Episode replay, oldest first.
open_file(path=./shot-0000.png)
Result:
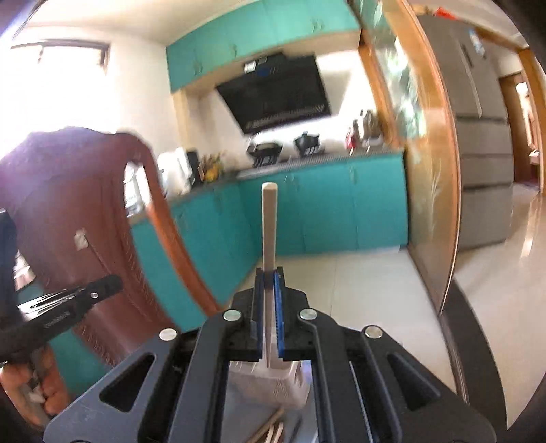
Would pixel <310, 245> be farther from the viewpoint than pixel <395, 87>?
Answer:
yes
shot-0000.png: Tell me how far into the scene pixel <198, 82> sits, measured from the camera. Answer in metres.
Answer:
The image puts pixel <198, 82> at a depth of 1.55 meters.
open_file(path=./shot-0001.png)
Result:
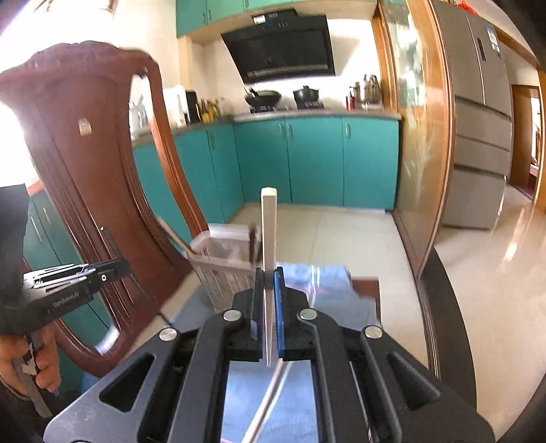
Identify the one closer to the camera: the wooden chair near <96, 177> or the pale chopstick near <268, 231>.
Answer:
When the wooden chair near <96, 177> and the pale chopstick near <268, 231> are compared by distance to the camera, the closer is the pale chopstick.
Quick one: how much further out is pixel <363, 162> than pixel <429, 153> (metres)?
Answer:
Depth-wise, pixel <363, 162> exceeds pixel <429, 153> by 0.58 meters.
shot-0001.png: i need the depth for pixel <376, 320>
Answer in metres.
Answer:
From the look of it, pixel <376, 320> is 0.30 meters from the camera.
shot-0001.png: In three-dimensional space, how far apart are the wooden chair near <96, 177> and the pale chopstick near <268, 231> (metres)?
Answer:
distance from the wooden chair near <96, 177> to the pale chopstick near <268, 231> is roughly 0.31 meters
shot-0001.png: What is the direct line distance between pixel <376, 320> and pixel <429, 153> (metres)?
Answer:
Measured in 3D, the distance from pixel <376, 320> to pixel <429, 153> is 0.89 meters.
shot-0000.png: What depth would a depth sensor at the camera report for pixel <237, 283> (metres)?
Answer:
Pixel <237, 283> lies at roughly 1.46 meters from the camera.
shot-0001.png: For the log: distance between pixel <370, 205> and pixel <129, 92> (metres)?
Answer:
Between pixel <370, 205> and pixel <129, 92>, the distance is 1.59 meters.
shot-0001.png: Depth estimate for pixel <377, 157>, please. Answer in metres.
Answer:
In camera coordinates, pixel <377, 157> has a depth of 1.29 meters.
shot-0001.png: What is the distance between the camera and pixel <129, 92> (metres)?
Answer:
From the look of it, pixel <129, 92> is 0.28 meters from the camera.
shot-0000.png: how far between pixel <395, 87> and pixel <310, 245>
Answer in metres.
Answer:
The distance separating pixel <395, 87> and pixel <310, 245> is roughly 1.32 meters.
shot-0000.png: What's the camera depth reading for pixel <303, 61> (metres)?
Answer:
Pixel <303, 61> has a depth from the camera of 1.24 meters.
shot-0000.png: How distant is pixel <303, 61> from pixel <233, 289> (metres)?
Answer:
Pixel <233, 289> and pixel <303, 61> sit about 1.77 meters from each other.
